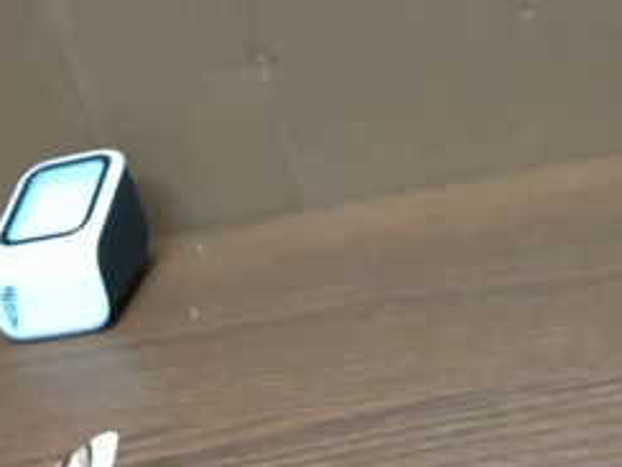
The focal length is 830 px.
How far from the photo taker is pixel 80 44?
2.116ft

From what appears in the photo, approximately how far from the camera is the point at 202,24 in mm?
621

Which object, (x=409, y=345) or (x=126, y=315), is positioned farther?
(x=126, y=315)

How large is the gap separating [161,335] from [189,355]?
0.042m

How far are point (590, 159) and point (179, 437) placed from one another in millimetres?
367

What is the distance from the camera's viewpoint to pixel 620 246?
0.491 m

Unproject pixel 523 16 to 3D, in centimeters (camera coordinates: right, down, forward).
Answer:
(15.0, -15.2, 57.6)

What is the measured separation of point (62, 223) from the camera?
57.8 centimetres

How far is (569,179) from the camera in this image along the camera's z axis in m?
0.591

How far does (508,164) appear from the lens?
0.630 m

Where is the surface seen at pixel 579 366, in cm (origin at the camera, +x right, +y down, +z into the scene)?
(13.2, 6.5, 40.3)

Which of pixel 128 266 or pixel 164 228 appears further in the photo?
pixel 164 228

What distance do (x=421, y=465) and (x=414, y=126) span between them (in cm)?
31.9

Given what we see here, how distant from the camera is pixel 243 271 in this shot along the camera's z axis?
600 millimetres

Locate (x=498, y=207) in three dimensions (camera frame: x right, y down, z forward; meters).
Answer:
(0.132, -0.018, 0.580)

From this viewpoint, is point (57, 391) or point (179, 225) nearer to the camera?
point (57, 391)

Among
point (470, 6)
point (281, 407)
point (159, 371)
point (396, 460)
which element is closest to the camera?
point (396, 460)

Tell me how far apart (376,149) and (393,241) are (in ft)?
0.316

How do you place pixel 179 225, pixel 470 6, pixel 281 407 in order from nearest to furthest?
pixel 281 407 → pixel 470 6 → pixel 179 225

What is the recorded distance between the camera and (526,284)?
484mm

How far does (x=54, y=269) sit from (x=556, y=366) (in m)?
0.331

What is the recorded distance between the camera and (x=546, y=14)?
572 mm

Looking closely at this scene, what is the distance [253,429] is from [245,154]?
290mm
